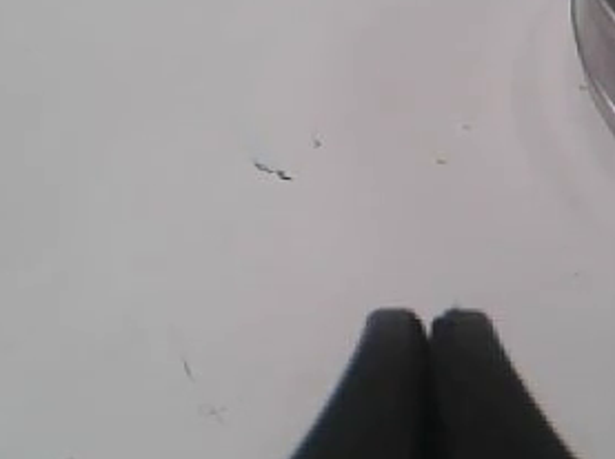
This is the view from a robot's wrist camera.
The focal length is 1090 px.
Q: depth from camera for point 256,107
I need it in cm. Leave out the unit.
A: 34.7
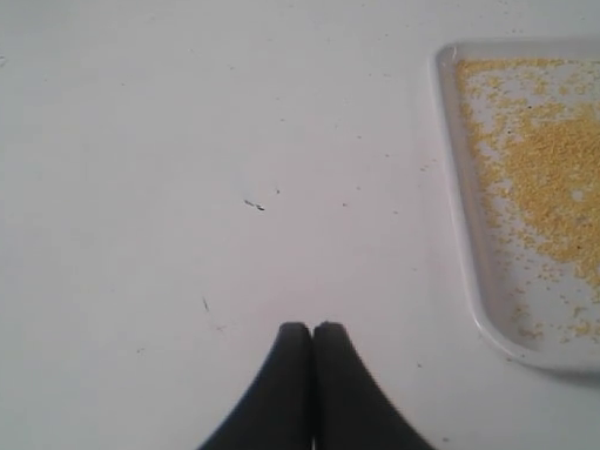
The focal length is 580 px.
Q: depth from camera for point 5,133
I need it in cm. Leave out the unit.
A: 37.3
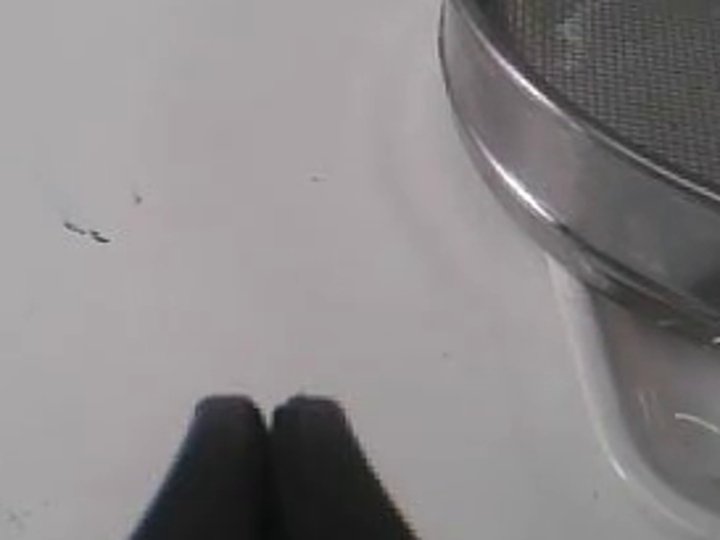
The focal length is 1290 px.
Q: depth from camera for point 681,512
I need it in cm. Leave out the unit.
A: 26.6
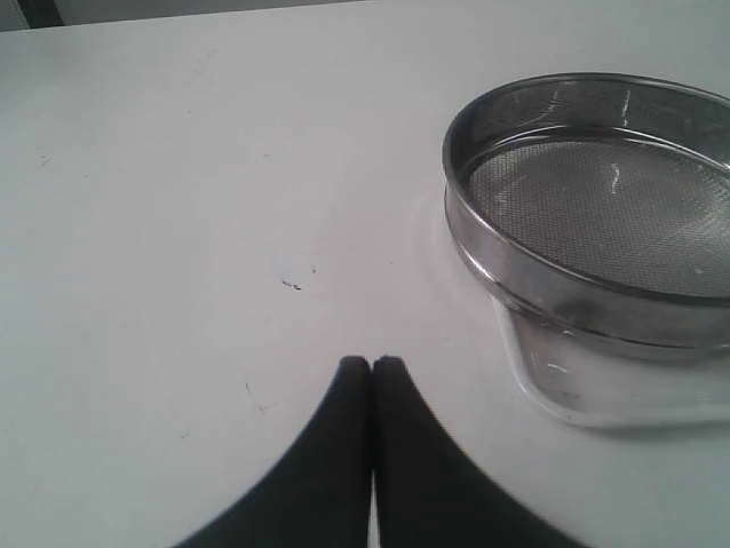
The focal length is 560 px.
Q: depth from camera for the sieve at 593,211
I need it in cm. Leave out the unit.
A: 34.9
